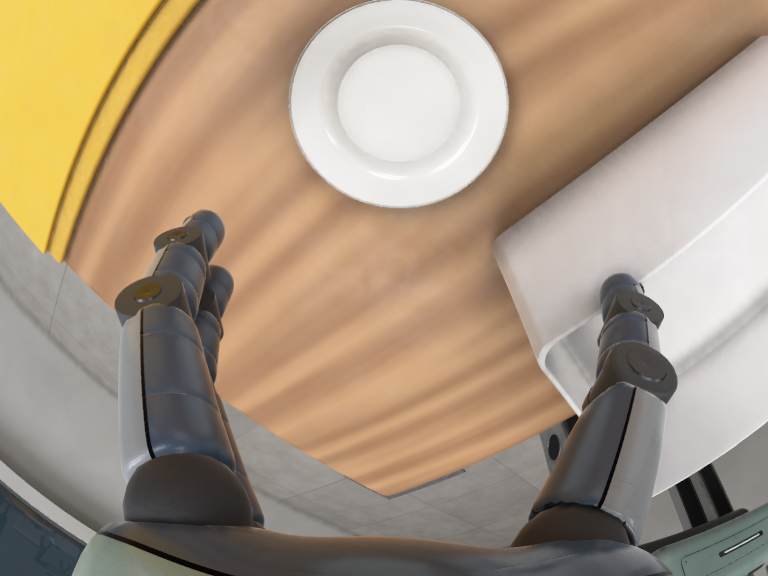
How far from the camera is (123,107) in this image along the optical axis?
7.29 inches

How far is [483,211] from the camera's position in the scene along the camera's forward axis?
225 millimetres

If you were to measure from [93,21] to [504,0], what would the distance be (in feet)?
0.859

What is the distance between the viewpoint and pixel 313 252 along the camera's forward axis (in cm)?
24.7

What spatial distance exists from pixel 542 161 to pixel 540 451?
1.874 metres

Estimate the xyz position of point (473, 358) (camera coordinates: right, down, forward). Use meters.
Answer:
(0.073, 0.057, 0.290)

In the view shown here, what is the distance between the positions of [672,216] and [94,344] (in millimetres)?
2112

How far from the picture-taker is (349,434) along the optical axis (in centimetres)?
35.5

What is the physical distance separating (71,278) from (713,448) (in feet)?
6.596

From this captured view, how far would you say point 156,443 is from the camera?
0.040m

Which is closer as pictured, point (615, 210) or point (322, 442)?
point (615, 210)

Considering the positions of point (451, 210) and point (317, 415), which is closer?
point (451, 210)

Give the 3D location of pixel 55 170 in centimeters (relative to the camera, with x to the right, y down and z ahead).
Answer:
(-26.2, -9.4, 20.0)

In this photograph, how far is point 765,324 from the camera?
22.8 cm

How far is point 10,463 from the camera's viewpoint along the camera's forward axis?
942mm

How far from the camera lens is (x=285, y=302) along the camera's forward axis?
0.887 feet

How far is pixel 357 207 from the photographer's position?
0.749ft

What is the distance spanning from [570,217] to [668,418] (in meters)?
0.257

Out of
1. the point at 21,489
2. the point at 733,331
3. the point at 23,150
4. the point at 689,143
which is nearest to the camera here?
the point at 689,143

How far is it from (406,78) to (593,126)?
4.68 inches

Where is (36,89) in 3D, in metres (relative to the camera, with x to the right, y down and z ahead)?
(-0.270, -0.154, 0.163)

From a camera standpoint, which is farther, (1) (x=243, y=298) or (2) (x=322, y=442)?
(2) (x=322, y=442)

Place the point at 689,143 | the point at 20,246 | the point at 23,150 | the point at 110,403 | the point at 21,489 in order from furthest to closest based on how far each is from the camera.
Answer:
the point at 110,403
the point at 20,246
the point at 21,489
the point at 23,150
the point at 689,143
